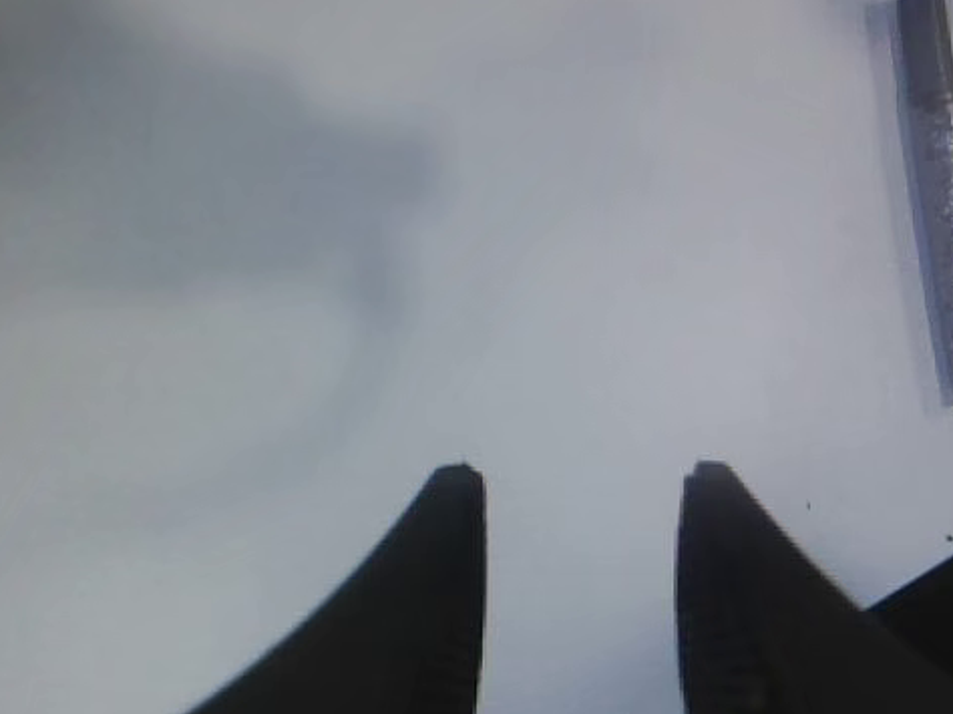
Measured against the claw, the silver glitter glue tube lies right.
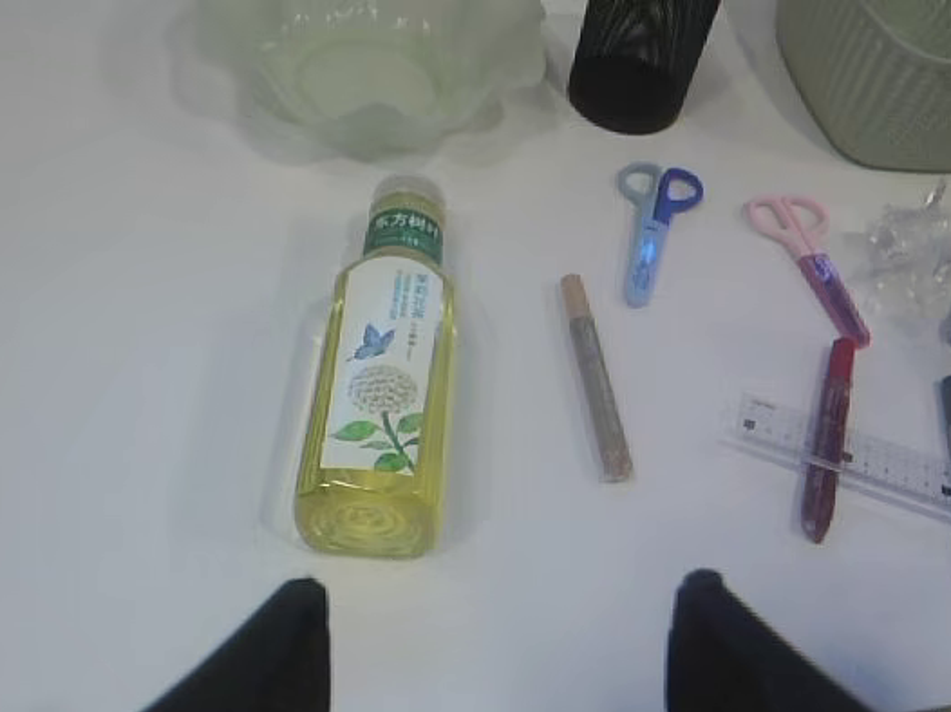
Measured against the claw, the bottle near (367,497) lies left.
